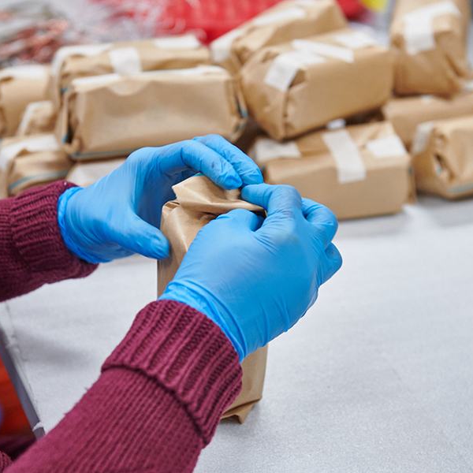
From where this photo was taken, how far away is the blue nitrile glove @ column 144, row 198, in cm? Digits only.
92.1
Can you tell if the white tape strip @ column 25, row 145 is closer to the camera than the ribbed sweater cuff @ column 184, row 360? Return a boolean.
False
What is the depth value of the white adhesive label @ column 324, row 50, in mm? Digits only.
1137
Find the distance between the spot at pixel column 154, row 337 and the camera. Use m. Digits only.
0.731
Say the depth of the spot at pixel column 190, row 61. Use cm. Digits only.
116.7
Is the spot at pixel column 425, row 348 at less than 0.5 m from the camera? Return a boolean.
False
